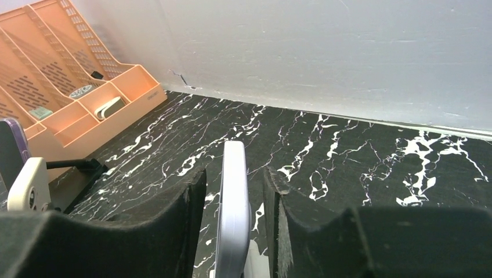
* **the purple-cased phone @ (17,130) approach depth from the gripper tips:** 0.148 m
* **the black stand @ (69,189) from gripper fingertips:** 0.417 m
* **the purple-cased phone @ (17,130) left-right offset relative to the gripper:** 0.299 m to the left
